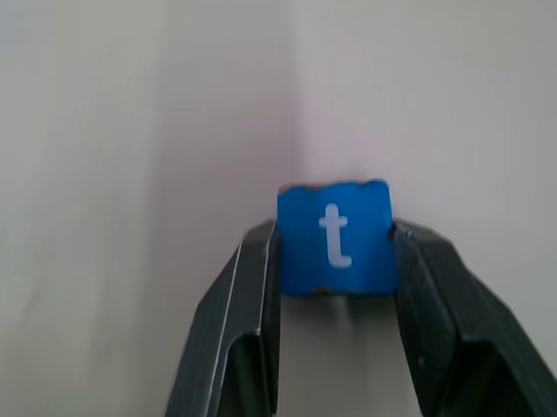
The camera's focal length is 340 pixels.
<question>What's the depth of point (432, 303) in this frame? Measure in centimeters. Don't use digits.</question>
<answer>six centimetres</answer>
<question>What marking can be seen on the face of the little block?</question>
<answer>It has a pale lowercase letter "t" on it.</answer>
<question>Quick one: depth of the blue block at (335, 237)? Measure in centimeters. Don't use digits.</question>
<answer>nine centimetres</answer>
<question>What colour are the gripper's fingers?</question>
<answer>Black or dark grey.</answer>
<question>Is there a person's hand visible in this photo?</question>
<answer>No, there isn't.</answer>
